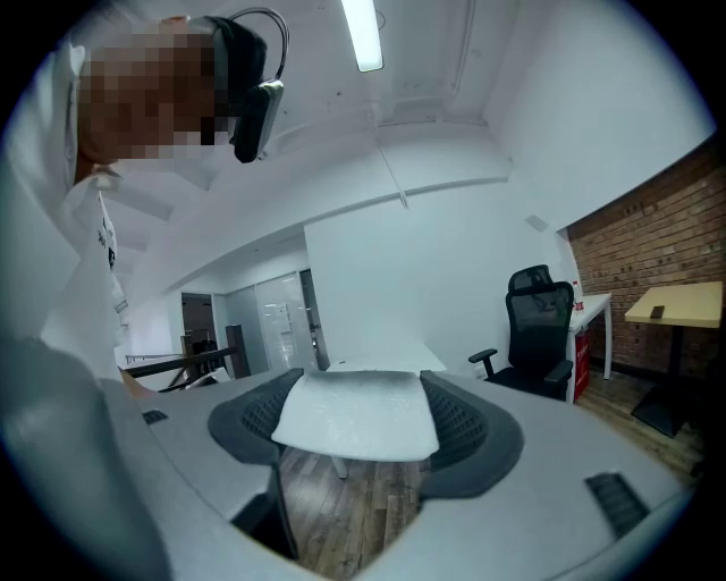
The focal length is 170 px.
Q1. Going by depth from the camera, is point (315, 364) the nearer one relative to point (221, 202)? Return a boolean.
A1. false

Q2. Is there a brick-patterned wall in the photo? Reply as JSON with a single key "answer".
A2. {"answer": "yes"}

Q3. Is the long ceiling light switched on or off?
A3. The ceiling light is switched on.

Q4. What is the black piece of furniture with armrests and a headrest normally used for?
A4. It is normally used for sitting on, such as when working at a desk.

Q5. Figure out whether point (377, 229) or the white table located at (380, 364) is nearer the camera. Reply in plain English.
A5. The white table located at (380, 364) sits closer.

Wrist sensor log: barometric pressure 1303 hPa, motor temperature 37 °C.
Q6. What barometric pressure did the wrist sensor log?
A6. 1303 hPa.

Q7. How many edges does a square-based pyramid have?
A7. A square-based pyramid has eight edges.

